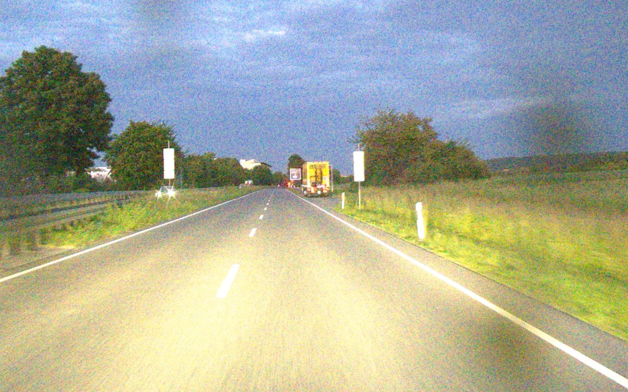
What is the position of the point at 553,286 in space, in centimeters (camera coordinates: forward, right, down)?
(1120, 362, 131)

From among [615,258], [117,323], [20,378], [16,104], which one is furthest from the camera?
[16,104]

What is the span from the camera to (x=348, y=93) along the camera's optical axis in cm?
4382

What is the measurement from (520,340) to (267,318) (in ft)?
9.61

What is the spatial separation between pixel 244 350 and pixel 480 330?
2.61 m

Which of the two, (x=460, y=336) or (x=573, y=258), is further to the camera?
(x=573, y=258)

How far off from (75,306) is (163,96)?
35.1 metres

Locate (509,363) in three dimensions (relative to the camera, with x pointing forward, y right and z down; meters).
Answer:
(6.50, 1.71, 1.39)

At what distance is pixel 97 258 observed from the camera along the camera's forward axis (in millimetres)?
15520

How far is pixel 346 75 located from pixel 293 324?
3636cm

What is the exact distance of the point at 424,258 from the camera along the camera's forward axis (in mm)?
15614

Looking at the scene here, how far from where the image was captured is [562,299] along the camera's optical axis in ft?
32.9

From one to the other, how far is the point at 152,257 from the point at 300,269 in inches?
149

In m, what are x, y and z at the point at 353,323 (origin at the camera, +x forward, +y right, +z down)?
(8.35, 0.45, 1.36)

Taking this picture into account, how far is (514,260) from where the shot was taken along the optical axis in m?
14.6

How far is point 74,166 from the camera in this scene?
7242cm

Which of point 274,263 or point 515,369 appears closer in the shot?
point 515,369

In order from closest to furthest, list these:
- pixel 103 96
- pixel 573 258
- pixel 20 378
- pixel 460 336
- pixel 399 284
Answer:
pixel 20 378 → pixel 460 336 → pixel 399 284 → pixel 573 258 → pixel 103 96

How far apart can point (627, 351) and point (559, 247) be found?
27.2ft

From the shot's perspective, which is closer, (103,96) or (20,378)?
(20,378)

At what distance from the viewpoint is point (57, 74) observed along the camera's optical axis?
64.4 metres

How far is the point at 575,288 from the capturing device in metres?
10.7

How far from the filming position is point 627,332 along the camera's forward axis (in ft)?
25.6
